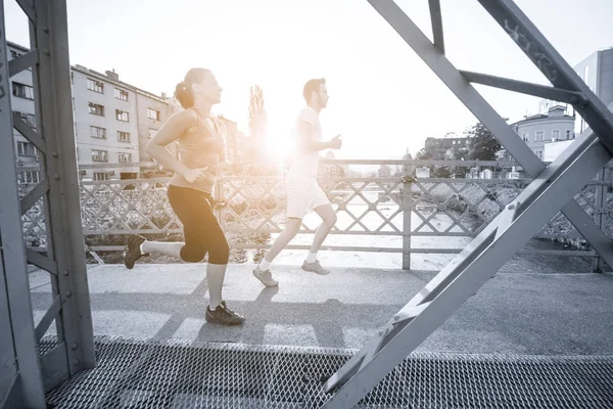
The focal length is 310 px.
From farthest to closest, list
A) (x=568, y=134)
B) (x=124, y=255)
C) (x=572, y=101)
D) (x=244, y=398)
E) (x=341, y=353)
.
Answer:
(x=568, y=134) → (x=124, y=255) → (x=341, y=353) → (x=244, y=398) → (x=572, y=101)

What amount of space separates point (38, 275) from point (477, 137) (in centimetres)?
4764

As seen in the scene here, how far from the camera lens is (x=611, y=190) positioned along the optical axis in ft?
17.9

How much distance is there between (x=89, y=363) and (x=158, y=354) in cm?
41

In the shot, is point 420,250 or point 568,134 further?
point 568,134

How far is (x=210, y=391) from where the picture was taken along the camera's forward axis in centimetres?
185

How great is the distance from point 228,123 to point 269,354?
227 ft

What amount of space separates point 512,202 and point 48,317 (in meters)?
2.61

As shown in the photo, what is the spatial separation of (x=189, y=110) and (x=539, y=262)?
330 inches

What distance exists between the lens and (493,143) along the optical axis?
4128 centimetres

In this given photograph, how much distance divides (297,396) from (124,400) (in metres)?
0.98

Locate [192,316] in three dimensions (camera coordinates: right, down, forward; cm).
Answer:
(-106, 104, 294)

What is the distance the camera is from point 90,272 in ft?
14.5

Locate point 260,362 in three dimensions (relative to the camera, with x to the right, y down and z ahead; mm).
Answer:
(-312, 1060, 2113)

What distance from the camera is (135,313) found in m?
3.03

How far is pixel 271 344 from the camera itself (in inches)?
94.3

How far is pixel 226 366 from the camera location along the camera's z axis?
2078mm

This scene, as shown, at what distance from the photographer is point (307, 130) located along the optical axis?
3.38 meters

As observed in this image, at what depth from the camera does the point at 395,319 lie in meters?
1.65

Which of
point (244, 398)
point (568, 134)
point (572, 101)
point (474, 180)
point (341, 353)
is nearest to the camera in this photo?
point (572, 101)

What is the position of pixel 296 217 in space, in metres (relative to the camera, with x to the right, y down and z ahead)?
(-0.11, 0.14, 3.51)

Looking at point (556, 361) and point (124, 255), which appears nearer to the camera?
point (556, 361)
